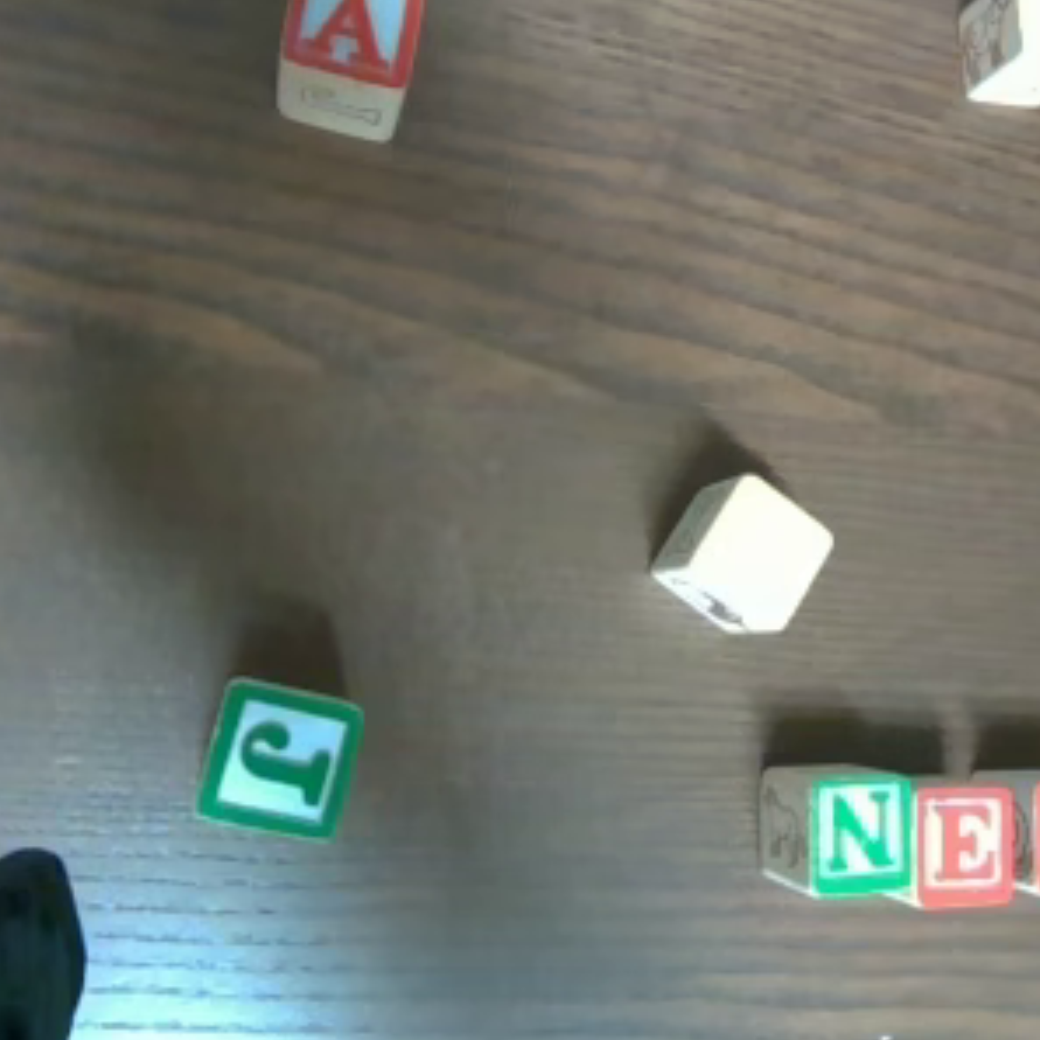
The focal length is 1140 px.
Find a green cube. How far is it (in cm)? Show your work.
Pixel: (285, 740)
Edge pixels: (265, 829), (297, 692)
Span in pixels = √((297 − 265)² + (829 − 692)²) = 141 px
True span ≈ 3.0 cm
Distance from the camera = focal length × true span / span in pixels = 1140 × 3.0 / 141 = 24.3 cm
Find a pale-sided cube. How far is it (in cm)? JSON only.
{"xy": [1031, 26], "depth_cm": 33.4}
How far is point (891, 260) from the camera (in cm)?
34.6
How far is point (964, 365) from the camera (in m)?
0.350
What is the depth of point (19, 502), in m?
0.264
